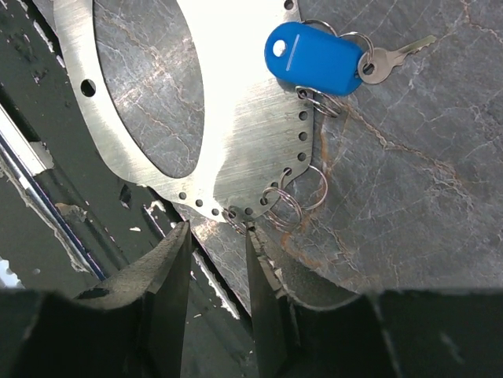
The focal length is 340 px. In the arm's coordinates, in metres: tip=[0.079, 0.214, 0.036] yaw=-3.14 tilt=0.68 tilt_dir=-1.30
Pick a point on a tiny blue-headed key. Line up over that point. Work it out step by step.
Tiny blue-headed key: at (312, 59)
Where the gripper would land: (230, 209)
Gap right in the image ≈ 0.037 m
Gap up in the image ≈ 0.070 m
Image right, in the arm's axes = (cos(yaw), sin(yaw)) = (cos(-3.14), sin(-3.14)) = (-1.000, -0.002)
Image up, in the arm's axes = (-sin(yaw), cos(yaw)) = (0.002, -1.000)
Move = gap right × image right + gap up × image up = 0.037 × (-1.000, -0.002) + 0.070 × (0.002, -1.000) = (-0.037, -0.070) m
New position = tip + move = (0.079, 0.214) + (-0.037, -0.070) = (0.042, 0.144) m
Distance to move = √((-0.037)² + (-0.070)²) = 0.079 m
Lined up to begin with (within 0.02 m)? 0.079 ≥ 0.02, so no
